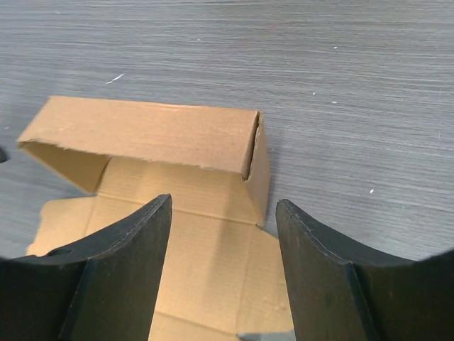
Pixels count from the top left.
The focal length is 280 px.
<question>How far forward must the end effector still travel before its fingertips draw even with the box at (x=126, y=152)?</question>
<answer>It's 4.2 centimetres.</answer>
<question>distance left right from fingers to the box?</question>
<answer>For the box: 6.4 centimetres to the left.</answer>
